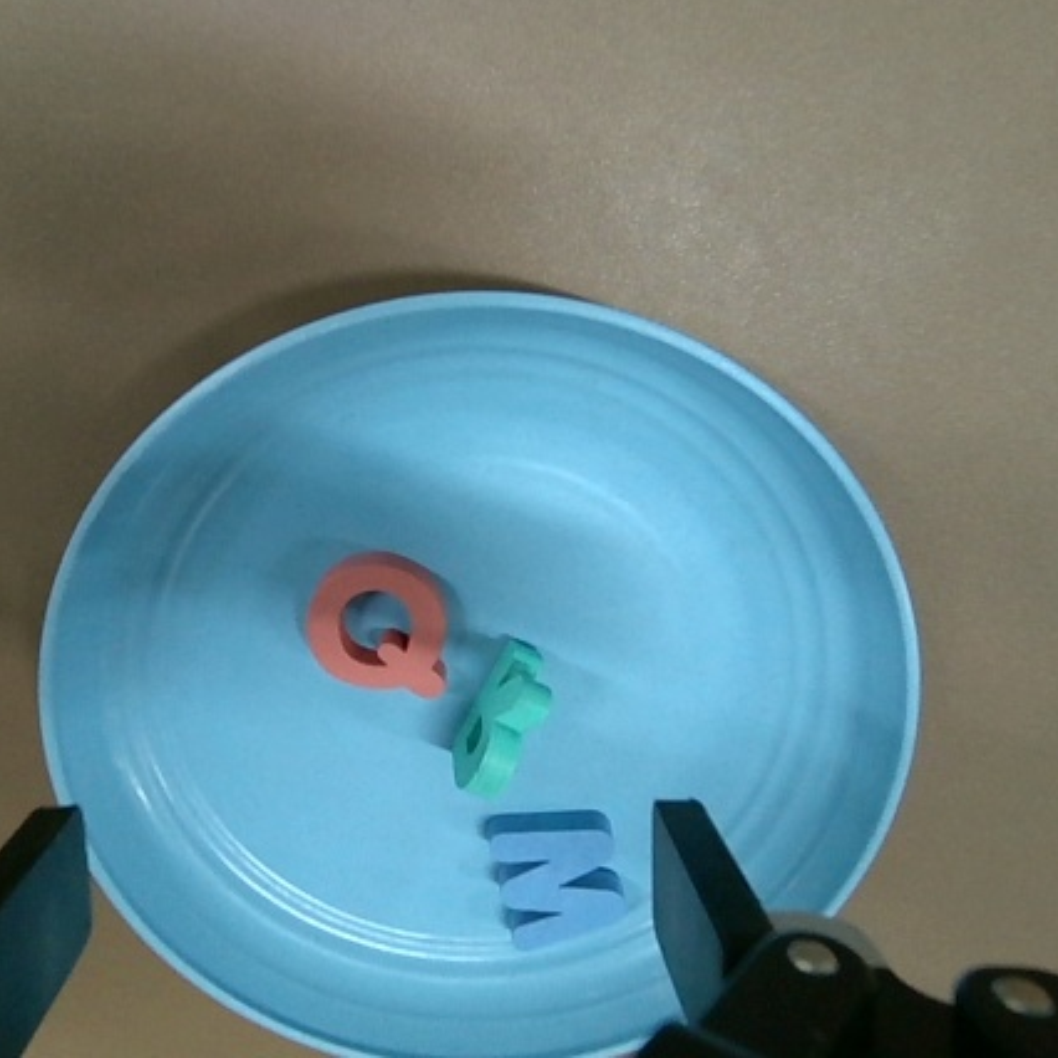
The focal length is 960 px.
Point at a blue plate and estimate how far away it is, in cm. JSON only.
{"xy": [753, 512], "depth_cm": 21.7}
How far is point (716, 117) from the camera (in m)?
0.203
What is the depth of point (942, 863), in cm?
25.1
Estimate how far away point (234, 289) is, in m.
0.213
